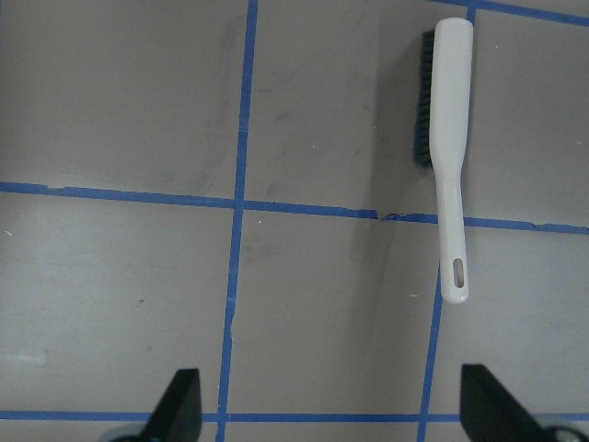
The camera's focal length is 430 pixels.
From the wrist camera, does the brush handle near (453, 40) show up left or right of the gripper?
right
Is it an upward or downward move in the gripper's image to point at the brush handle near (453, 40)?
up
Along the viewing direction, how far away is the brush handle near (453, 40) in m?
0.411 meters
